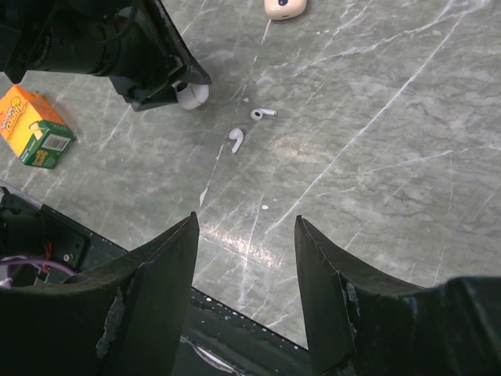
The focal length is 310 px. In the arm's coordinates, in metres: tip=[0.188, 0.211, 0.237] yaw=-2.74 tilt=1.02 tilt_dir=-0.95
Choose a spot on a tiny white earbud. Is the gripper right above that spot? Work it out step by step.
Tiny white earbud: at (236, 135)
Where the gripper would land: (320, 222)
Error right in the picture ≈ -0.102 m
Error up in the picture ≈ 0.110 m
Picture right, in the arm's axes = (cos(yaw), sin(yaw)) = (cos(-2.74), sin(-2.74)) = (-0.920, -0.391)
Picture up, in the arm's axes = (-sin(yaw), cos(yaw)) = (0.391, -0.920)
Move = error right · picture right + error up · picture up = -0.102 · (-0.920, -0.391) + 0.110 · (0.391, -0.920) = (0.137, -0.061) m
Goal = tip + move = (0.188, 0.211) + (0.137, -0.061) = (0.325, 0.150) m
Distance to move = √(0.137² + (-0.061)²) = 0.150 m
Lined up (within 0.02 m)? 0.150 ≥ 0.02, so no
